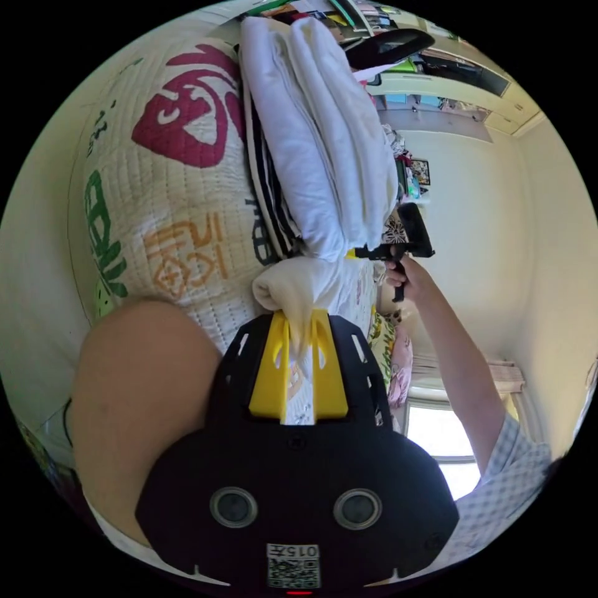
Let me know the depth of the point at column 395, row 275. Report lengths in cm. Answer: 31.6 centimeters.
